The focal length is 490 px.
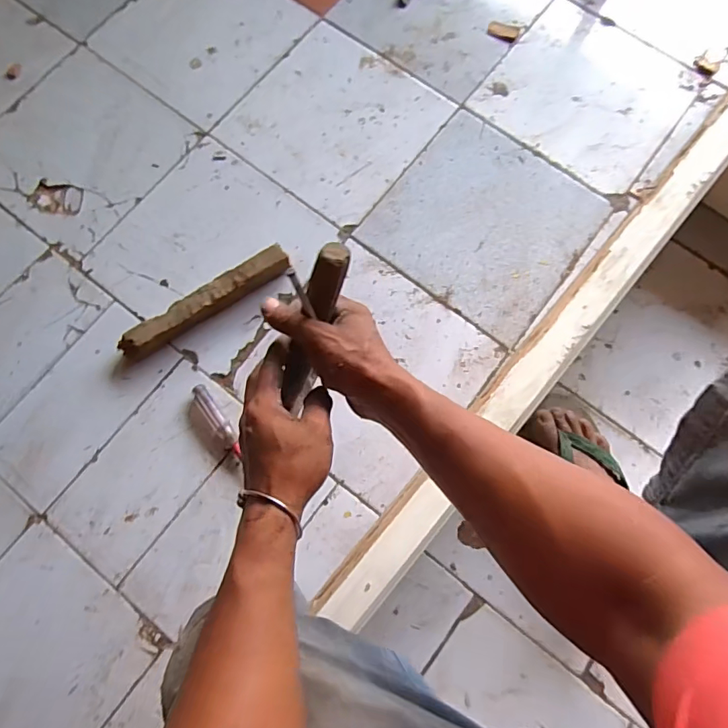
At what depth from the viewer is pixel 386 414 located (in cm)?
39.9

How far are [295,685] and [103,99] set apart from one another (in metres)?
0.938

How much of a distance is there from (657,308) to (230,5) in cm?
92.0

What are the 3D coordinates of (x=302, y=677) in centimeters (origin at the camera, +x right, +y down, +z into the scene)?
(-4.5, 22.6, 36.0)

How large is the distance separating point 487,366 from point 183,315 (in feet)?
1.529

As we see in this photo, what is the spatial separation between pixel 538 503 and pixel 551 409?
412mm

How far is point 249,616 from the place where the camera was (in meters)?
0.329

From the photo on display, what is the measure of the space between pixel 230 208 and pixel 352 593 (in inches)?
23.84

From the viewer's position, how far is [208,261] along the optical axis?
0.786 metres

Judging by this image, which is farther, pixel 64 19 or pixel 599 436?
pixel 64 19

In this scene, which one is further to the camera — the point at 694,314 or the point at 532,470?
the point at 694,314

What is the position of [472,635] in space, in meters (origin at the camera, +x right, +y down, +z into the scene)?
(0.148, 0.371, 0.690)

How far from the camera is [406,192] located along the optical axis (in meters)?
0.810

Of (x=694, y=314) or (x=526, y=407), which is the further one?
(x=694, y=314)

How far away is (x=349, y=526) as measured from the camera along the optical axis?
0.703 metres

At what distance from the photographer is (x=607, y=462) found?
681 millimetres

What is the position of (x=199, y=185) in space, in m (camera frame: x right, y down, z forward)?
(-0.278, -0.302, 0.799)

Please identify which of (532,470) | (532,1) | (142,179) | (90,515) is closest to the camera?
(532,470)

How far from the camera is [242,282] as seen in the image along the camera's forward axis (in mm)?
726

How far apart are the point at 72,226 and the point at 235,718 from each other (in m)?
0.772

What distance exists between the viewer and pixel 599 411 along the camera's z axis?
745 millimetres

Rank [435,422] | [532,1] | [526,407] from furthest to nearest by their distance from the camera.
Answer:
[532,1] > [526,407] > [435,422]

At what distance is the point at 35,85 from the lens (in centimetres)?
83.4
